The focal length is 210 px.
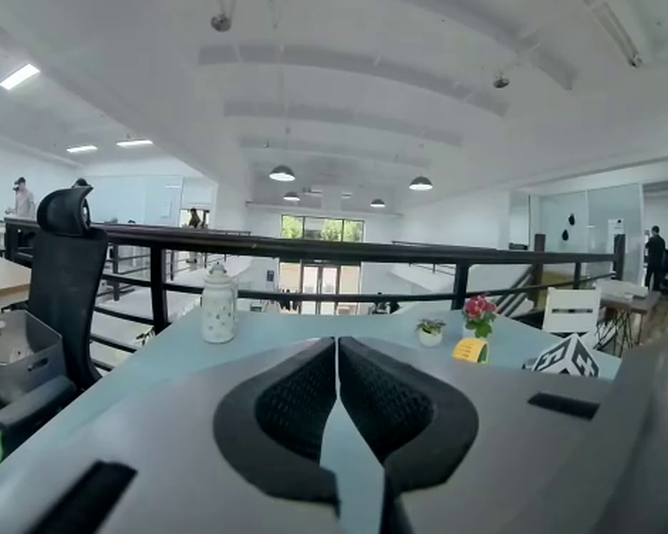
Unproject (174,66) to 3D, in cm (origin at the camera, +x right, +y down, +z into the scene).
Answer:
(-202.8, -242.9, 159.0)

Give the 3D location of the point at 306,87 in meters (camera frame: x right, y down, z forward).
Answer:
(-0.449, -2.877, 2.733)

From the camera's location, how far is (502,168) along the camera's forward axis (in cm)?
337.2

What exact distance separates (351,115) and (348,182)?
2285 millimetres

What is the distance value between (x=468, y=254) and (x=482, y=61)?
3.007 m

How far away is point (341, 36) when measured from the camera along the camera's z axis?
1727mm

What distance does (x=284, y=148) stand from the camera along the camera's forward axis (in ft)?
14.471

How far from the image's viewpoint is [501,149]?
3294 mm

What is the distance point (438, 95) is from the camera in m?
2.616

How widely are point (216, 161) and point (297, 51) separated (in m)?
2.504

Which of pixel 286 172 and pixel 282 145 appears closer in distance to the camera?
pixel 286 172

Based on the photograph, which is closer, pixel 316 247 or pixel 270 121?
pixel 316 247

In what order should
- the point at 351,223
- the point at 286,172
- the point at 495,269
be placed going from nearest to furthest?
the point at 495,269 < the point at 286,172 < the point at 351,223

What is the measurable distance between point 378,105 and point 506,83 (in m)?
2.251

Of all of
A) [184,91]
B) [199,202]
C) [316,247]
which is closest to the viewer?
[316,247]

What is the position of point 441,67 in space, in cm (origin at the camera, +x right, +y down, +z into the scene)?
(152.6, -270.7, 203.6)

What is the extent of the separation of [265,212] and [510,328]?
6086mm

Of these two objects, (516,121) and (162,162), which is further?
(162,162)

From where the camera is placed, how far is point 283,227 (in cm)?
599.7

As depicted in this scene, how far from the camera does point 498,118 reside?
2.811 m

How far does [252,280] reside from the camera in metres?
6.616

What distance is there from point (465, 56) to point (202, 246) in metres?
3.537

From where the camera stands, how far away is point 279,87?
2.702 metres
